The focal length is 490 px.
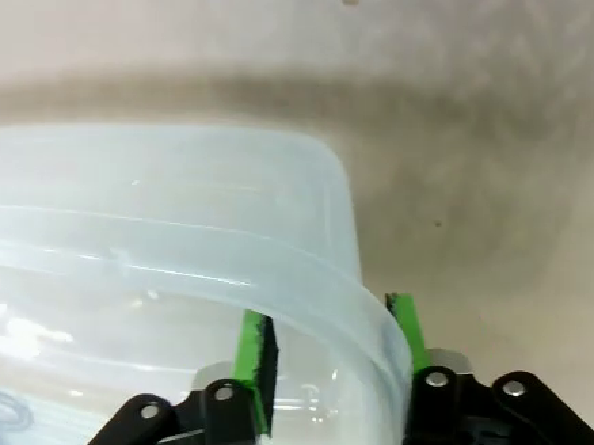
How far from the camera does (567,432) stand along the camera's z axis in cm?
8.2

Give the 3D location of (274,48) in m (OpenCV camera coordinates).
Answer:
(-0.007, -0.055, 0.150)

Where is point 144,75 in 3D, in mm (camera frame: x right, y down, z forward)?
(-53, -51, 160)

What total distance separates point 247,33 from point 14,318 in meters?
0.199

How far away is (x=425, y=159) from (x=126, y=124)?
10.8 centimetres

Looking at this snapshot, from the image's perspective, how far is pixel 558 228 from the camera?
17.2cm

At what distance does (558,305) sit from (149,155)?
180 millimetres

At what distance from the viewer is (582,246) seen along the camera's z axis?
0.574ft

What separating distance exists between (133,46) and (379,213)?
0.348 ft

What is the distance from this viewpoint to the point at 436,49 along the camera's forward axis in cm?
14.2

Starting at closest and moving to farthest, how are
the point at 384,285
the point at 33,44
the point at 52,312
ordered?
the point at 33,44, the point at 384,285, the point at 52,312

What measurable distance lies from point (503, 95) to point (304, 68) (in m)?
0.066

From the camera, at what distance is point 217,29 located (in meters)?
0.148

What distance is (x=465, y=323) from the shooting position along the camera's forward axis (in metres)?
0.206

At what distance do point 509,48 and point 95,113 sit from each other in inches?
5.75

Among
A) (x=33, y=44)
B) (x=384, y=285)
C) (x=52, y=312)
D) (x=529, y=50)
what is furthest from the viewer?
(x=52, y=312)

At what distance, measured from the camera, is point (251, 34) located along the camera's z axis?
14.8 cm

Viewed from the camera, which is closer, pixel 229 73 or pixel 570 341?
pixel 229 73

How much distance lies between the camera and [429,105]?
0.153 meters

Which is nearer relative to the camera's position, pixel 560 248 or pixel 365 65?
pixel 365 65

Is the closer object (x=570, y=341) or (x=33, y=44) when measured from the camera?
(x=33, y=44)

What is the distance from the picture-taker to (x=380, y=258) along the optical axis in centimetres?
19.1

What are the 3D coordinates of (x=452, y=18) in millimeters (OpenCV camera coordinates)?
(47, -62, 136)
